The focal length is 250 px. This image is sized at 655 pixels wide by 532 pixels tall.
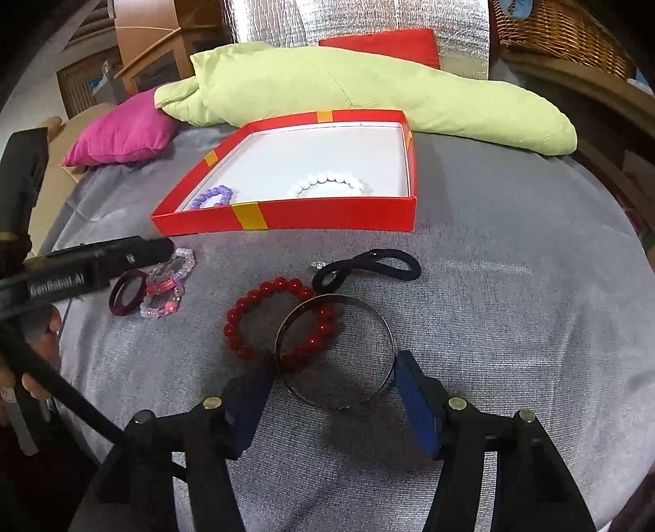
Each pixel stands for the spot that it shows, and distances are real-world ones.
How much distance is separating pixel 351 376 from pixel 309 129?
37.1 cm

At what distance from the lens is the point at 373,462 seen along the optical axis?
97 millimetres

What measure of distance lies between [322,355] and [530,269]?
162 millimetres

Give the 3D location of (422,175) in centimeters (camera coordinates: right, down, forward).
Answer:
(9.4, -11.7, 23.0)

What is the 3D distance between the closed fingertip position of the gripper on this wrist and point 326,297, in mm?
37

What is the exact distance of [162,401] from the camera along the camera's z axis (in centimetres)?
12.3

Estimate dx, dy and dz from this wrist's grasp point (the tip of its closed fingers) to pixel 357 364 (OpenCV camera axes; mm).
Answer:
(12, 3, -3)

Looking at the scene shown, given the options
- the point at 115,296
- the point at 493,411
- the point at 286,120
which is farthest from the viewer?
the point at 286,120

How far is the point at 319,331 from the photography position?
0.138 m

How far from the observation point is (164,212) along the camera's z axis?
0.232 m

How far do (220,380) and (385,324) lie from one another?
0.100 metres

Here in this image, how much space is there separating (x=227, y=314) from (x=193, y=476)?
116 mm

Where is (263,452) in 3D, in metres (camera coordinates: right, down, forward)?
(-0.035, 0.083, 0.105)

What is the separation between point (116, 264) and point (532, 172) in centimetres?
45.4

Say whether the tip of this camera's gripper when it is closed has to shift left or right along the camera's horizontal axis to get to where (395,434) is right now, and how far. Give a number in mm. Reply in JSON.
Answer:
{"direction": "right", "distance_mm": 29}

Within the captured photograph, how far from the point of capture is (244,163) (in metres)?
0.297

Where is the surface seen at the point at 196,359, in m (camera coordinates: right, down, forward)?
(-0.086, 0.044, 0.138)

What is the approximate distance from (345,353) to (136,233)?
0.306m

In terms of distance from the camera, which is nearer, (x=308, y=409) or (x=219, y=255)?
(x=308, y=409)

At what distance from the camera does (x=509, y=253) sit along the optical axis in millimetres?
156

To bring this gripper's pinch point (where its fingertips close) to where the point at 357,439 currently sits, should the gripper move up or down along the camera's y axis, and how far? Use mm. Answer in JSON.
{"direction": "down", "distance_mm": 36}

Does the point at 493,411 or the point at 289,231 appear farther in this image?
the point at 289,231

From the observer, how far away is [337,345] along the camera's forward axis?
13.4 cm

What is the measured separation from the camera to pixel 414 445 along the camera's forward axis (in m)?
0.099

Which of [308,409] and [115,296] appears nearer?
[308,409]

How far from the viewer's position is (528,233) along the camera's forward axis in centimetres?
16.9

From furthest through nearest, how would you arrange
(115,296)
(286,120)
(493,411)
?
(286,120) > (115,296) > (493,411)
